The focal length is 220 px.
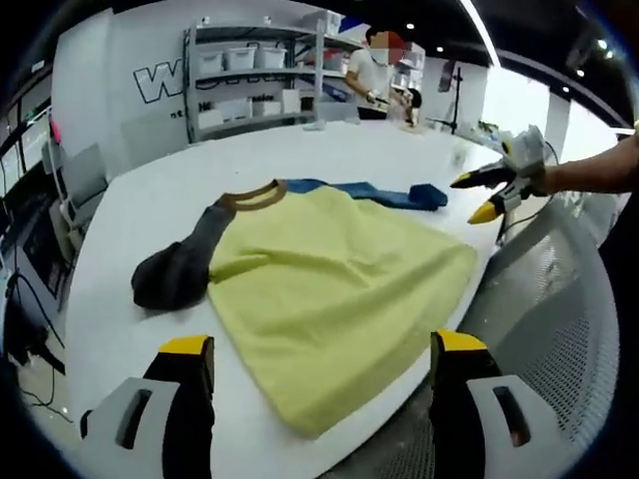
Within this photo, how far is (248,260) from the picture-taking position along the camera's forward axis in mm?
277

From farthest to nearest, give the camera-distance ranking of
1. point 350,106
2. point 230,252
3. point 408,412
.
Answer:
point 350,106 → point 230,252 → point 408,412

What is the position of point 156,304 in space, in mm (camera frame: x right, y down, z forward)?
(-200, 80, 207)

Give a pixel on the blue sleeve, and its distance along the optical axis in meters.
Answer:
(386, 193), 0.450 meters

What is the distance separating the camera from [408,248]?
31.4cm

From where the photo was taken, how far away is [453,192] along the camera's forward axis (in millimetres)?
503

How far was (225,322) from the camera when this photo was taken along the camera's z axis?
210 mm

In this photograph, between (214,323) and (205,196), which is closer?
(214,323)

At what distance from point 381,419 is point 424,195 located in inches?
16.23

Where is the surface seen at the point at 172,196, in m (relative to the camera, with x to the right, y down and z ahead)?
(-0.373, -0.108, 0.460)

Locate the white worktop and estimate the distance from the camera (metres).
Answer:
[143,211], 0.405 metres

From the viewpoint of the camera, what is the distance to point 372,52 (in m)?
1.28

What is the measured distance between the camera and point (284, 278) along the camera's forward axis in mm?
266

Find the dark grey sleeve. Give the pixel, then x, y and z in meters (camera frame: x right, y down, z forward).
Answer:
(174, 268), at (-0.181, 0.037, 0.230)

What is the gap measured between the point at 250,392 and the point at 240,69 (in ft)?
7.74

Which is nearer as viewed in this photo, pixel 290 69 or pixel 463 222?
pixel 463 222

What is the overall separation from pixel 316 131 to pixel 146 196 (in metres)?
0.85

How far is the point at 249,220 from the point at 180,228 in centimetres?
13.9

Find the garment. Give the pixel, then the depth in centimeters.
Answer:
(335, 289), 25.2 centimeters

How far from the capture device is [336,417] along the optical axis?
0.459ft

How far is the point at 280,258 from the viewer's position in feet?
0.94
